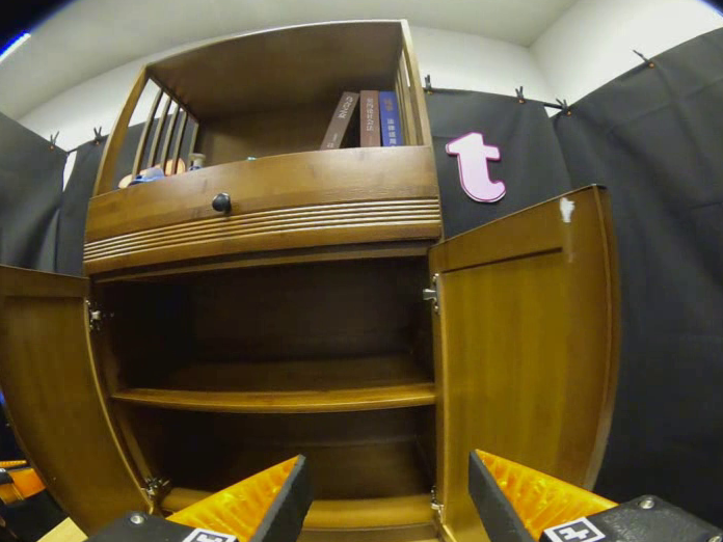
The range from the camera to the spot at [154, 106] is 61.2 centimeters.
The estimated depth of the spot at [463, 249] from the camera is 32.4 centimeters.
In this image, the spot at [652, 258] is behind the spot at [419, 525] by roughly 29.5 centimeters.
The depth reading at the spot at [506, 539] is 6.6 centimeters.
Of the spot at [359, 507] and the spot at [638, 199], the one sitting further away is the spot at [638, 199].
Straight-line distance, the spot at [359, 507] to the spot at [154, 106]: 113.1 centimeters.
